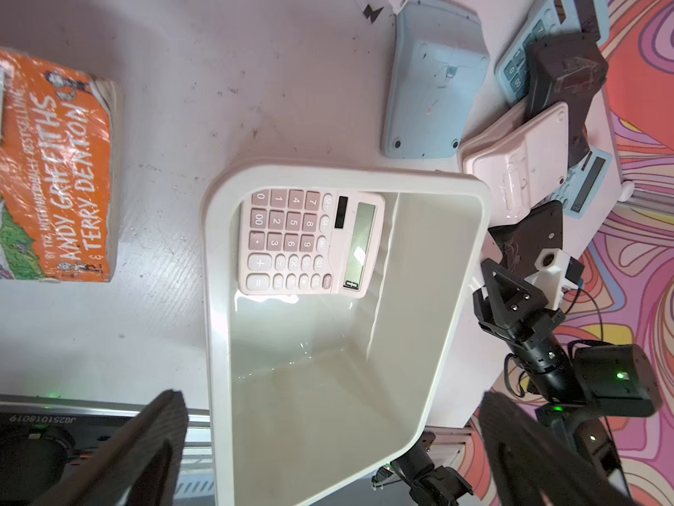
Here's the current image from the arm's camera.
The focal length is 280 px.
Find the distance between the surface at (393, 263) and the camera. approx. 33 cm
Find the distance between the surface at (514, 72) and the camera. approx. 35 cm
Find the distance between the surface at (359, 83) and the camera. approx. 29 cm
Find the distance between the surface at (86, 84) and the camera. approx. 16 cm
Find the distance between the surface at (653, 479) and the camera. approx. 54 cm
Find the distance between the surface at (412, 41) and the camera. approx. 26 cm
